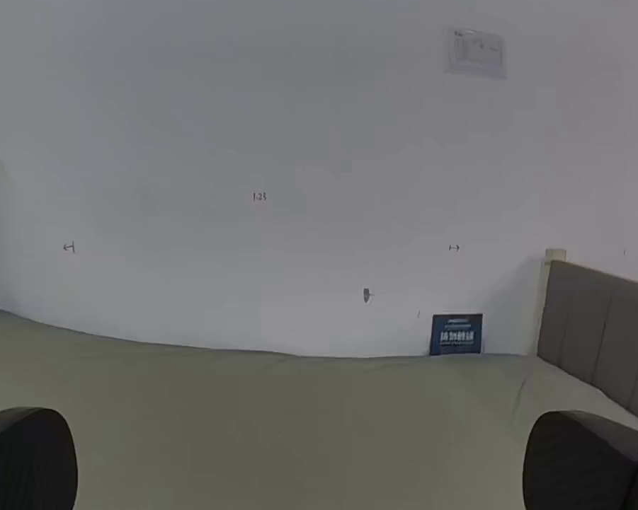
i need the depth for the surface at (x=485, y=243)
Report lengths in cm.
The depth is 121.6 cm.
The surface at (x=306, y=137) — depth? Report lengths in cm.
Around 115.3 cm.
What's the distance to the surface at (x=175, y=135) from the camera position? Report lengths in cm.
Its depth is about 113.8 cm.
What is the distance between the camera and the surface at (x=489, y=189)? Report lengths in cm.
It's roughly 119.3 cm from the lens.
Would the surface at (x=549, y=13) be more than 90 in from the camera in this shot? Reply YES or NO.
NO
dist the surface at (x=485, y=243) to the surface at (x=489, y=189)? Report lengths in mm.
Looks like 171 mm.
